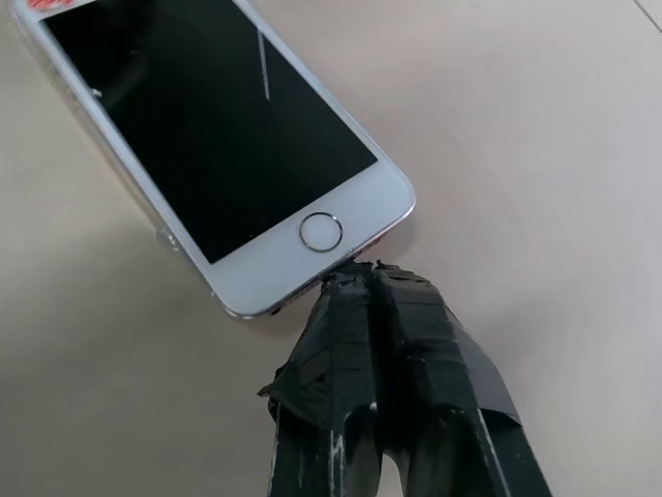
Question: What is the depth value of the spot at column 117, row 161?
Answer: Somewhere near 4.2 in.

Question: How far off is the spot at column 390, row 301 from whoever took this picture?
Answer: Roughly 2.9 in.

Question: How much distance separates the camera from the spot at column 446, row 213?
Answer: Depth: 5.0 in.

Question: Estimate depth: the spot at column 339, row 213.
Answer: Somewhere near 4.3 in.

